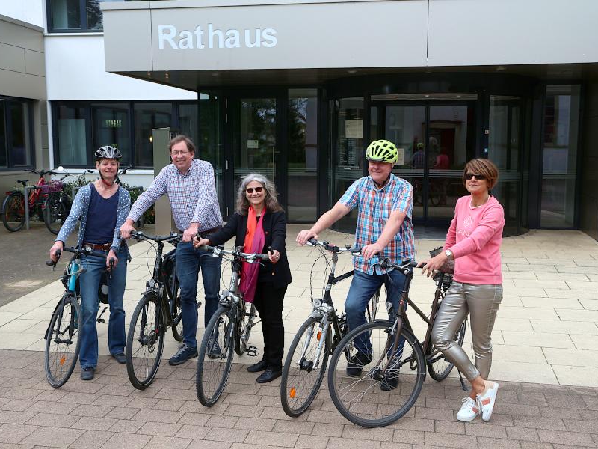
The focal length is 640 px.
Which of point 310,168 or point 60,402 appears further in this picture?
point 310,168

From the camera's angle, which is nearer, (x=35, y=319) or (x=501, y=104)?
(x=35, y=319)

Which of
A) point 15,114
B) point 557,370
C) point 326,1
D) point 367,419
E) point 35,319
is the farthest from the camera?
point 15,114

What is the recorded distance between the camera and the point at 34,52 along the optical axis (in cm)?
1492

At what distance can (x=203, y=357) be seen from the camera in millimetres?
4059

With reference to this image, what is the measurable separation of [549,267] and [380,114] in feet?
13.4

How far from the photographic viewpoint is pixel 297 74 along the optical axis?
10.5 meters

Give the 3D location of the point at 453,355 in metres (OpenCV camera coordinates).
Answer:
(0.96, 0.81, 3.95)

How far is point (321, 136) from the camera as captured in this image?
12068 millimetres

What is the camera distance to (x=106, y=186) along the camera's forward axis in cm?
504

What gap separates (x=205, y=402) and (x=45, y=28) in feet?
44.6

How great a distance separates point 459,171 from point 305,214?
3.08 m

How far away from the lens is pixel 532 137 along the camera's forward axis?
11634 mm

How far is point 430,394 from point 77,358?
2.57 metres

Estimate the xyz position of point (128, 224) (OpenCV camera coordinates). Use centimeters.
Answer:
(-123, 0, 460)

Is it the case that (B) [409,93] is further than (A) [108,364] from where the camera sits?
Yes

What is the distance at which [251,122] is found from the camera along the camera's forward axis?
12.4 meters

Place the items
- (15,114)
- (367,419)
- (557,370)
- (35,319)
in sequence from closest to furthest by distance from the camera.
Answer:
1. (367,419)
2. (557,370)
3. (35,319)
4. (15,114)

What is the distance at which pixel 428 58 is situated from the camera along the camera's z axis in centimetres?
891

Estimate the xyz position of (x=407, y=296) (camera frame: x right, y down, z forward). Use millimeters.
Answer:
(689, 460, 4058)

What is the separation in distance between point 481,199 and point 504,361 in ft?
5.63

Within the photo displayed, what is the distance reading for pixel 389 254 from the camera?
4414 millimetres

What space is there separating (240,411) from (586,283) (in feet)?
16.9
